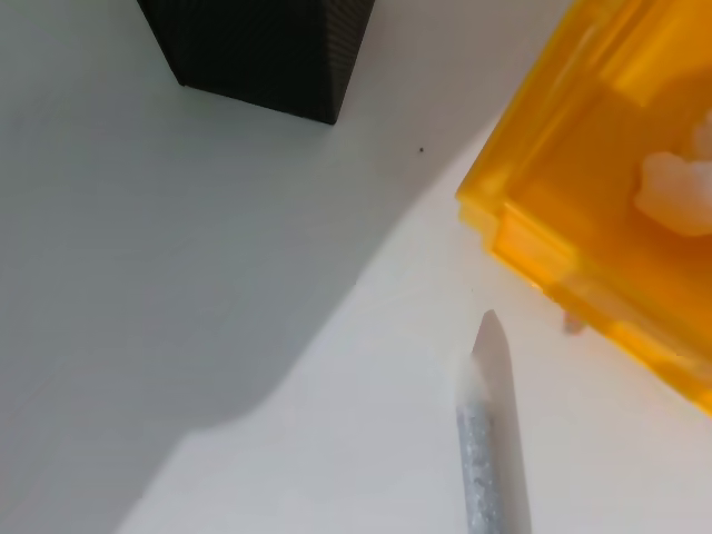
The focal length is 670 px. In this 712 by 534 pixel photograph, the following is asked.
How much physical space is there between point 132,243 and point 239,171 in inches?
2.07

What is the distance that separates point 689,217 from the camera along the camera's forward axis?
26.0 cm

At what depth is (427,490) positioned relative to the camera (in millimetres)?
251

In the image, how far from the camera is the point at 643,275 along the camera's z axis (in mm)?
270

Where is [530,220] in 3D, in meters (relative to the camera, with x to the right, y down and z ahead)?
(0.052, -0.015, 0.211)

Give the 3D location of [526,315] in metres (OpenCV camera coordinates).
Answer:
(0.065, 0.019, 0.269)

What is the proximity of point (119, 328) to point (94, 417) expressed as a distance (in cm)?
3.5

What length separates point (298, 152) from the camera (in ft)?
0.94

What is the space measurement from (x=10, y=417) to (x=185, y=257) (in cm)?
8.8

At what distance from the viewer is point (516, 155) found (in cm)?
20.9

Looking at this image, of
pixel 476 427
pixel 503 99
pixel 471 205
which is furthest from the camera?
pixel 503 99

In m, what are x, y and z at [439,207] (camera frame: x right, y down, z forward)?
(0.032, -0.026, 0.281)

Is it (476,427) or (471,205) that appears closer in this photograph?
(471,205)

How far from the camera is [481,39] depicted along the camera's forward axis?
0.996ft

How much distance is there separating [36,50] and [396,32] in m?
0.16

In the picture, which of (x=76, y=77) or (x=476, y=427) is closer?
(x=476, y=427)

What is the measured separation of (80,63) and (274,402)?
0.568 feet

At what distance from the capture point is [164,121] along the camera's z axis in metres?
0.29

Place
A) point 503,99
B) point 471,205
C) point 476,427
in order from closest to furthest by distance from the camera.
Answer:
point 471,205 < point 476,427 < point 503,99

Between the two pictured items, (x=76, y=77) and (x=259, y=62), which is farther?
(x=76, y=77)

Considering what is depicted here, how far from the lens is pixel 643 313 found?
0.692ft

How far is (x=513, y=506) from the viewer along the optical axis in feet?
0.82

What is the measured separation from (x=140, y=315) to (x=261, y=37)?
0.12m
